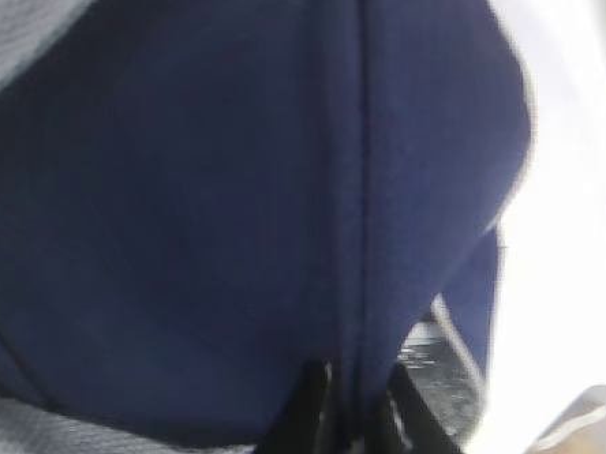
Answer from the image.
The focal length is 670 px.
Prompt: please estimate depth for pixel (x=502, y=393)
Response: 44.3 centimetres or so.

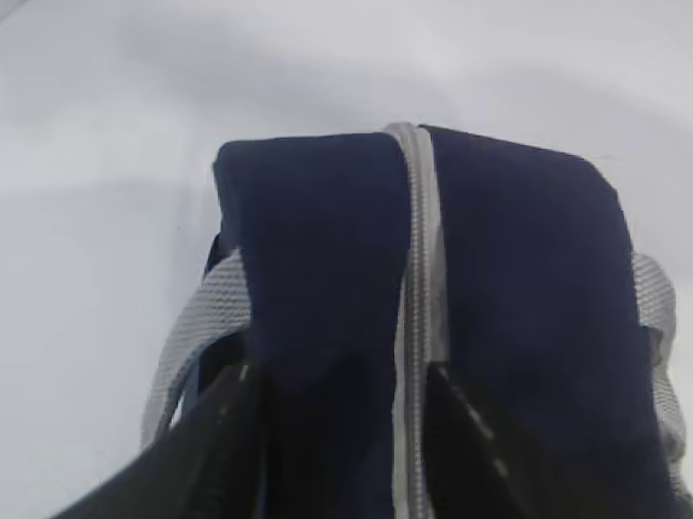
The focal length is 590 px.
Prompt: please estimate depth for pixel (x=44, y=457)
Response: 32.4 centimetres or so.

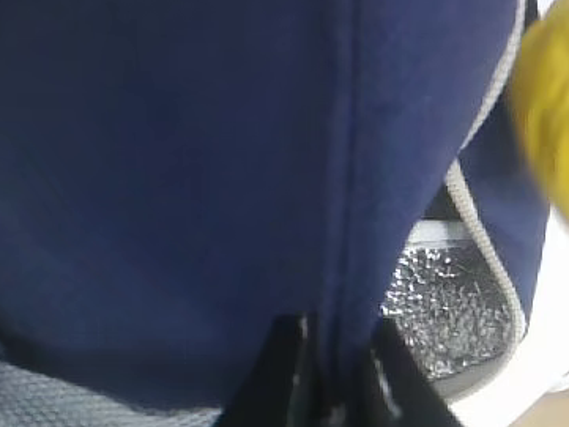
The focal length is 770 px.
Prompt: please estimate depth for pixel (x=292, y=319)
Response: 11.6 centimetres or so.

